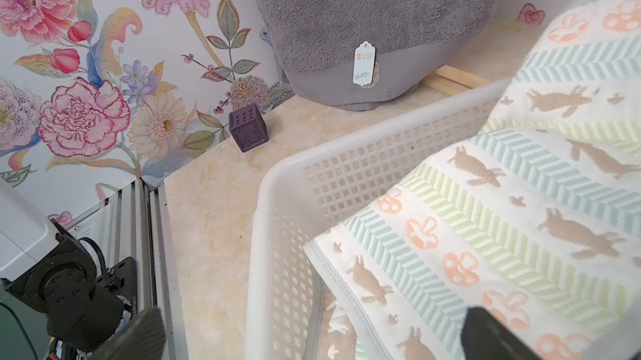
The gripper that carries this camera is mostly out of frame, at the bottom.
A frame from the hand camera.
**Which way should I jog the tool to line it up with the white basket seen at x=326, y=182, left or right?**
For the white basket seen at x=326, y=182, it's right.

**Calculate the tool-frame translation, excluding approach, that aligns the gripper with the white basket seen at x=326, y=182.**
Shift 0.015 metres to the right and 0.102 metres down.

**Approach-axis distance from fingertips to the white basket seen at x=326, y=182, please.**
It's 0.247 metres.

